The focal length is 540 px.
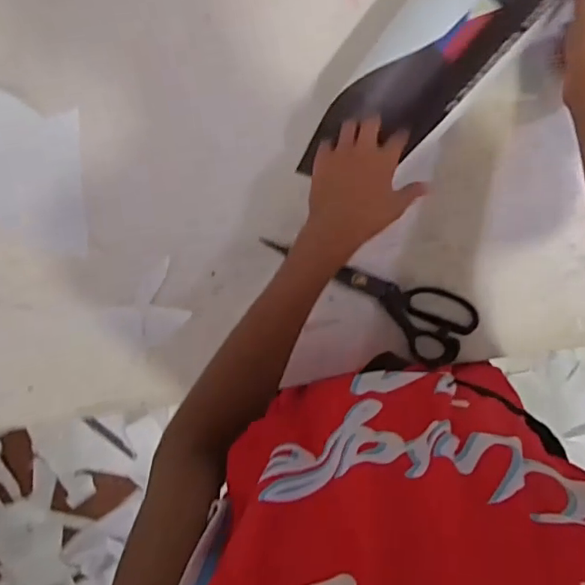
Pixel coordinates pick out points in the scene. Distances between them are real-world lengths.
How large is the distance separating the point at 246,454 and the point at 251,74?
0.412 m

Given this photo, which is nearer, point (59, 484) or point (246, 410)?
point (246, 410)

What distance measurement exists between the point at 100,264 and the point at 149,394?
160 millimetres

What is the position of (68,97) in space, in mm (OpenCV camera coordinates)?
(-255, -223, 616)

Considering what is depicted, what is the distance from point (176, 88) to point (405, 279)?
0.329 m

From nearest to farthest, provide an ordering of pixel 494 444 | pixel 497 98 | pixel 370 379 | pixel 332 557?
1. pixel 332 557
2. pixel 494 444
3. pixel 370 379
4. pixel 497 98

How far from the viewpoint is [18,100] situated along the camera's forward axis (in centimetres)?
62.8

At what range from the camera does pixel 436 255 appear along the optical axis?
58.9cm

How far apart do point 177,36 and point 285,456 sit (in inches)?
18.61

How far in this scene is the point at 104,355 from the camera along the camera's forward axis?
0.636 m

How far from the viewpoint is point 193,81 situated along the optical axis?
60.0cm

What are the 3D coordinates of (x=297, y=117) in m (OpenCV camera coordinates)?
(0.005, -0.194, 0.598)

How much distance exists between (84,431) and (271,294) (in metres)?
1.138

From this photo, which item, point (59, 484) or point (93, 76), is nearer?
point (93, 76)

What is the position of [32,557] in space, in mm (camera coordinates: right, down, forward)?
(-721, 736, 1499)

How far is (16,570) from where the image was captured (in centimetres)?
150.7

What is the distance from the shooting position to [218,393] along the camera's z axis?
48.0cm

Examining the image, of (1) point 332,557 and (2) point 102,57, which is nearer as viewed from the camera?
(1) point 332,557

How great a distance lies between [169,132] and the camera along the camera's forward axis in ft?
1.977

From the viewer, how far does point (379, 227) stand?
52.5 centimetres

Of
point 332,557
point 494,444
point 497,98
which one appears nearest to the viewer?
point 332,557

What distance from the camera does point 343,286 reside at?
60.1cm

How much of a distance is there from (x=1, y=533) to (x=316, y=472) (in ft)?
4.967
